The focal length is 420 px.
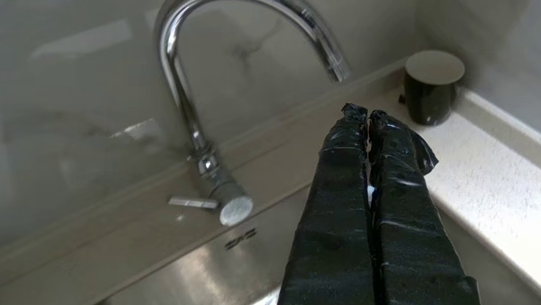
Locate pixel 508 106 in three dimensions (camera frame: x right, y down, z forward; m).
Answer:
(0.359, -0.071, 0.595)

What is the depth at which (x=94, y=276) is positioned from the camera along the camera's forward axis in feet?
1.854

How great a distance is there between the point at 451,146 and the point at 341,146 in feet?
1.885

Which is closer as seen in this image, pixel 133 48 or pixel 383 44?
pixel 133 48

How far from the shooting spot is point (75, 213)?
0.583 metres

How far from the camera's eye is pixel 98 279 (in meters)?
0.562

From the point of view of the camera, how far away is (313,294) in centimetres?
7.3

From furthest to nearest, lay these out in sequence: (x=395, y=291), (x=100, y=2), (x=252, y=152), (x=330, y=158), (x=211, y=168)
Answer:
(x=252, y=152) > (x=211, y=168) > (x=100, y=2) > (x=330, y=158) > (x=395, y=291)

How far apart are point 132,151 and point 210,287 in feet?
0.752

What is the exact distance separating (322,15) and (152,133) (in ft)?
0.943

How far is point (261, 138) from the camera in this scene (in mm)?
662

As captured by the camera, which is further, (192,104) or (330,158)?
(192,104)

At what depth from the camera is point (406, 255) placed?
3.09 inches

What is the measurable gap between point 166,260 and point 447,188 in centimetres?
39.7

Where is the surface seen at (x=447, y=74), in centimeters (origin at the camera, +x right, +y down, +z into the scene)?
(26.7, -11.8, 60.7)

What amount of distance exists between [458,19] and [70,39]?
524mm

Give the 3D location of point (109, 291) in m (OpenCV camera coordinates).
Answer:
(-0.200, 0.174, 0.549)

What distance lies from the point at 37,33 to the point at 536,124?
630mm

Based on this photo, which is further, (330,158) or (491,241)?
(491,241)

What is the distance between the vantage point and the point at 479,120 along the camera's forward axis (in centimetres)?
64.0

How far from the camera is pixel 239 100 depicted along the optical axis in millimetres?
609

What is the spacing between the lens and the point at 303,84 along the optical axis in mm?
653

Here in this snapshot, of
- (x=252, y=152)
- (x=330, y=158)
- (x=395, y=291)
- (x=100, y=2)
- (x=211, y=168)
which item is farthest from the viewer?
(x=252, y=152)
